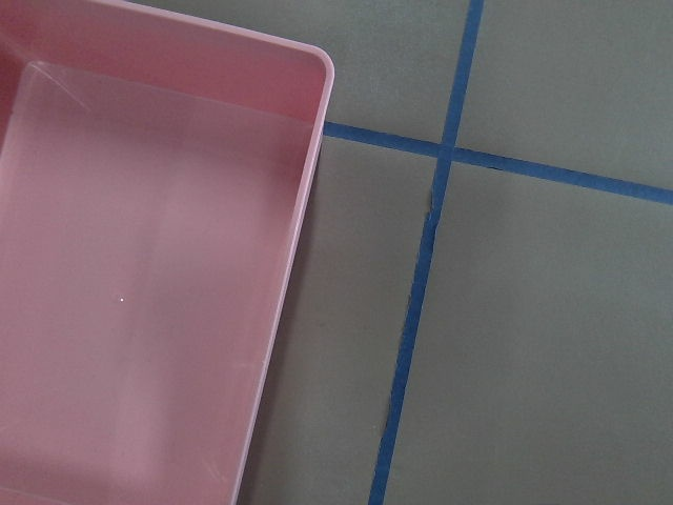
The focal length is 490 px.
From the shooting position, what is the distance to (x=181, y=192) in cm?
35.1

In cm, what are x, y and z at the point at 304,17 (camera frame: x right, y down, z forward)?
(-2.4, -17.1, 35.6)

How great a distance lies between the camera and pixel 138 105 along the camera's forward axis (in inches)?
13.90

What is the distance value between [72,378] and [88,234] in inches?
4.08

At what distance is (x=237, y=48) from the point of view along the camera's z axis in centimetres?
26.8

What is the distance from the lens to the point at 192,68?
0.309 m

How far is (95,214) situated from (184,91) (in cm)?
11.0

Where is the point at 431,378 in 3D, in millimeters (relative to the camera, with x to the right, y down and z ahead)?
(67, 91, 347)

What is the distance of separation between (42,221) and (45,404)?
0.131m

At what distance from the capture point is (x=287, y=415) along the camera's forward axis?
0.346 meters

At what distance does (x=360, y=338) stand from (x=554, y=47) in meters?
0.254

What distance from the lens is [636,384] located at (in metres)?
0.346

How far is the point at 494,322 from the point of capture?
0.348m

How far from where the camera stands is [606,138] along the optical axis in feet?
1.155

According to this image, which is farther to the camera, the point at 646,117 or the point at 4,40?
the point at 646,117

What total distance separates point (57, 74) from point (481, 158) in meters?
0.314

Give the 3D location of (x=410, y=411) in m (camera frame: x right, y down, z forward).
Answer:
(0.052, 0.115, 0.346)

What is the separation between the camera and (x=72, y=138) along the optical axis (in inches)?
13.87

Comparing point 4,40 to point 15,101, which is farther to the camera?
point 15,101

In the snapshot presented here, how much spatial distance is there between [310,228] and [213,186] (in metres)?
0.076
